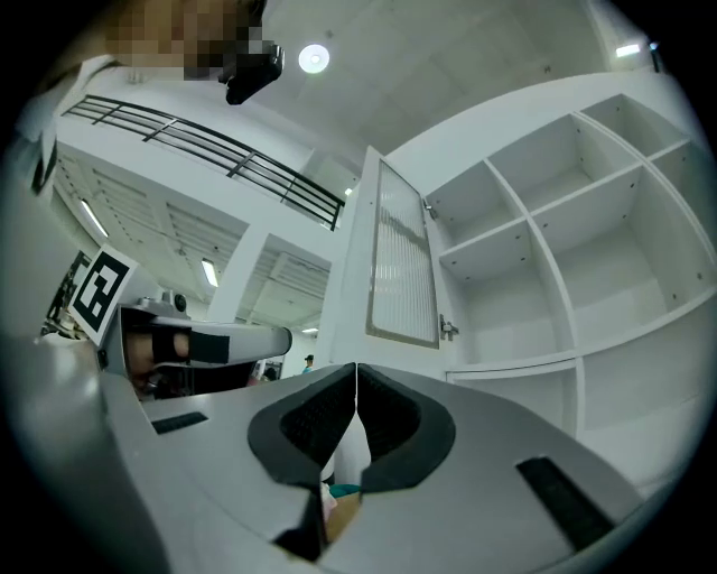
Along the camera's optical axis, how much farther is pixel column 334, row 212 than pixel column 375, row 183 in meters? 2.07 m.
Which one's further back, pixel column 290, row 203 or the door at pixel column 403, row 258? Pixel column 290, row 203.
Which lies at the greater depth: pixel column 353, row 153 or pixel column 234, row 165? Pixel column 353, row 153.
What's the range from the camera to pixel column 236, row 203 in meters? 1.42 m.
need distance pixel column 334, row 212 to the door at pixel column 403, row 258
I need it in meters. 2.41 m.
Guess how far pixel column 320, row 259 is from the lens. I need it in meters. 1.88 m.
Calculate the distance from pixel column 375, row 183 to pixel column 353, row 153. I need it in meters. 3.72 m.
